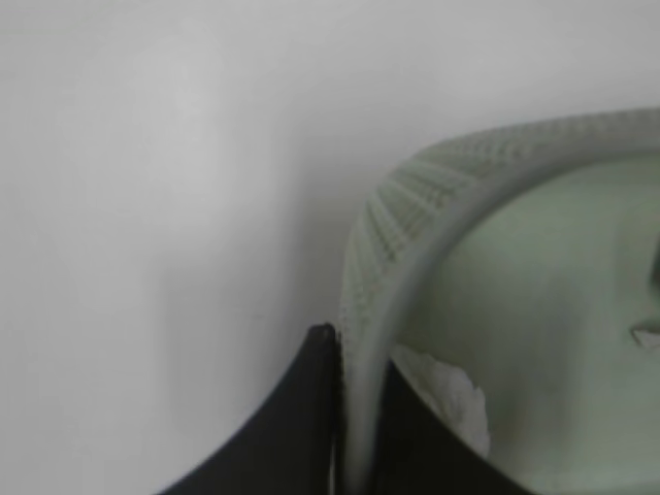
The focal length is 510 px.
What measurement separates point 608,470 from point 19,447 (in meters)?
0.210

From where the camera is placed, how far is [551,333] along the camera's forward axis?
16.9 centimetres

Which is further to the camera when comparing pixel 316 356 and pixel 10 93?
pixel 10 93

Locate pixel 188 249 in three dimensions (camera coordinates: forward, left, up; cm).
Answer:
(17.4, 4.8, -0.6)

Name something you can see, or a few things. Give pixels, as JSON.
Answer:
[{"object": "basket", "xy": [433, 197]}, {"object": "paper wad", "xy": [449, 396]}]

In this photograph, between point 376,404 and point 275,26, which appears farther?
point 275,26

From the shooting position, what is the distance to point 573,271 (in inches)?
6.50

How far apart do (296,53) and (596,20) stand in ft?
0.333

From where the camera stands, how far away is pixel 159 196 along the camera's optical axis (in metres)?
0.169

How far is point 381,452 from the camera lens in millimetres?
70

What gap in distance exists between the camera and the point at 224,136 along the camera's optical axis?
167 mm

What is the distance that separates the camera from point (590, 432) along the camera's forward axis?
177 millimetres

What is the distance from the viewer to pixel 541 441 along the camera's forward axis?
17.5cm

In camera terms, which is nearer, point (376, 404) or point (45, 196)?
point (376, 404)

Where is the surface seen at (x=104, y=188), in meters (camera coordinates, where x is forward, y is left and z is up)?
(0.166, 0.073, 0.014)

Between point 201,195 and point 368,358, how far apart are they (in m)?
0.095

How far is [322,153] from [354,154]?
0.011 metres

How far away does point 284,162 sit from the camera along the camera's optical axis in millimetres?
171
